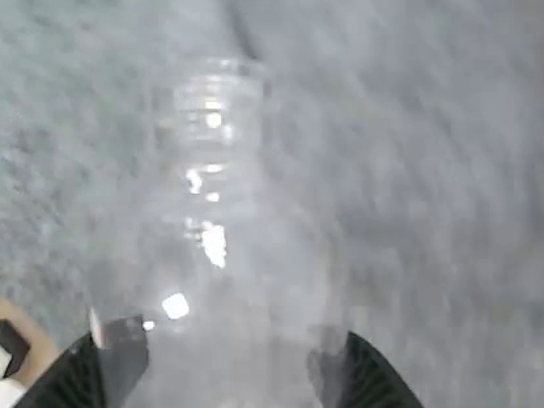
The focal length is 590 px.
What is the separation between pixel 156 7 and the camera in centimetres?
15.9

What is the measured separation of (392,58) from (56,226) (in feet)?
0.368

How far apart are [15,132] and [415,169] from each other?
118 mm

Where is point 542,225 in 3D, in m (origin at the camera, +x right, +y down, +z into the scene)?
(0.083, 0.007, 0.185)

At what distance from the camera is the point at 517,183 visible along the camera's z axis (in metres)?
0.181

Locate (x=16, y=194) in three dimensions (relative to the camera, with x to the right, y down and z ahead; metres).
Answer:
(-0.078, -0.003, 0.178)

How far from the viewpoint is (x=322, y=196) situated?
7.16 inches

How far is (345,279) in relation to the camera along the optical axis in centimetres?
19.0

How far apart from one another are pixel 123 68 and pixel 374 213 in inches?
3.35

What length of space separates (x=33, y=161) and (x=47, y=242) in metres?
0.027

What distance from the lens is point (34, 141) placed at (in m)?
0.172

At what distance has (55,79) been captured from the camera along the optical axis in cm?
16.5

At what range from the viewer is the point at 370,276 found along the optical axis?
0.624ft

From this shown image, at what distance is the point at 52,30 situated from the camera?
160 mm

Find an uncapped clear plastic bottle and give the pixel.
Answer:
(212, 191)
